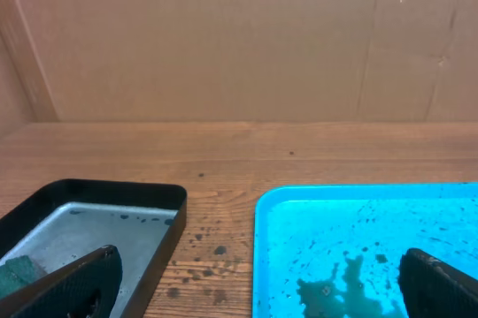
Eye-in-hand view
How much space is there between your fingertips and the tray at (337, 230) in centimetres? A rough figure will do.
25
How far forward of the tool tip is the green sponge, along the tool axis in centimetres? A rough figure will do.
10
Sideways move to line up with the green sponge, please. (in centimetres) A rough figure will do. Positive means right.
-21
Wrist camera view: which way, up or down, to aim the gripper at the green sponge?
down
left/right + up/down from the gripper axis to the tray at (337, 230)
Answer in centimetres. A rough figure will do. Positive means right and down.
(9, 14)
